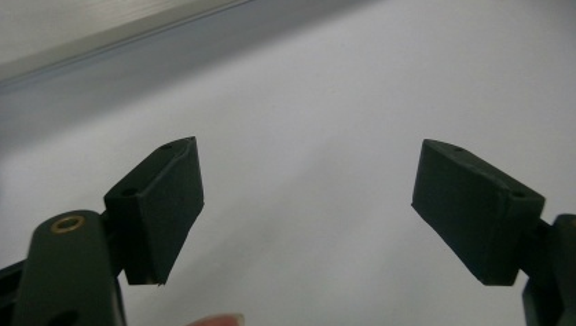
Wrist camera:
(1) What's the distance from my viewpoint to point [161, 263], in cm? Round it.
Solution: 8cm
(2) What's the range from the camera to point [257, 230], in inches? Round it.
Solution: 6in
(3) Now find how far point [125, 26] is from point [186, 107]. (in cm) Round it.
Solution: 7cm
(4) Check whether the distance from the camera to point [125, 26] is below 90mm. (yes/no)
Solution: no
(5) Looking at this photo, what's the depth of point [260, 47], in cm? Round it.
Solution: 21cm
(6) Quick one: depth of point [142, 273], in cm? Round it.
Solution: 8cm
